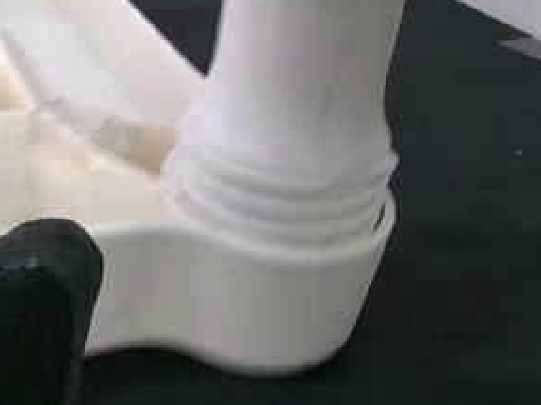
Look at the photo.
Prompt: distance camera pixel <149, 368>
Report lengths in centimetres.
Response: about 19.3 cm

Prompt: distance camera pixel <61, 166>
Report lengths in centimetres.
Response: about 19.2 cm

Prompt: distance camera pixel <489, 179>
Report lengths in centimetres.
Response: about 31.5 cm

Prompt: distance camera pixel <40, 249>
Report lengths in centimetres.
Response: about 8.9 cm

